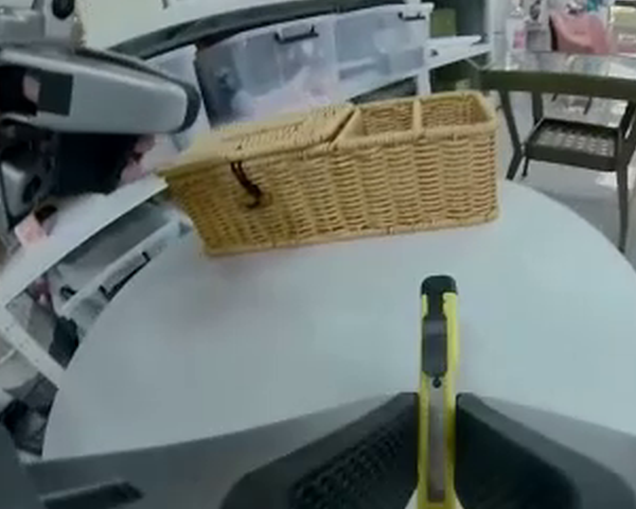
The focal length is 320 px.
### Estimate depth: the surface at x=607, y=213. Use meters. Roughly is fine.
1.04 meters

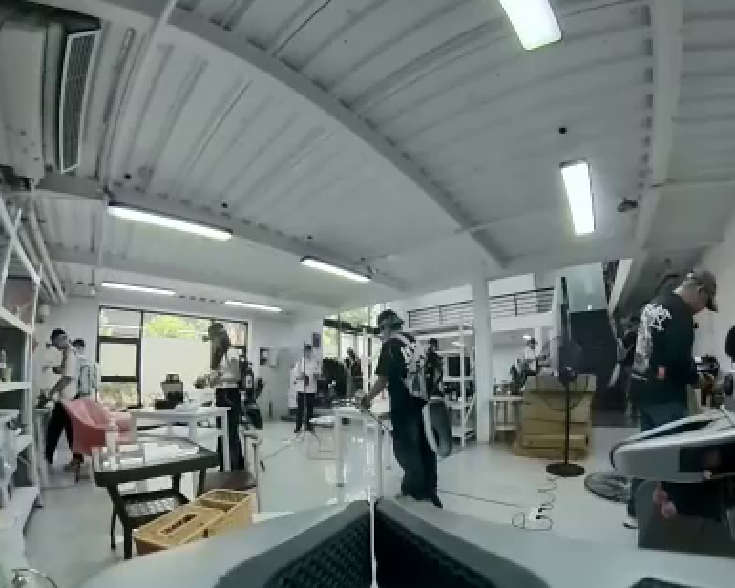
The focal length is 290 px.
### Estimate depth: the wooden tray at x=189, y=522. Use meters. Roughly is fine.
0.42 meters

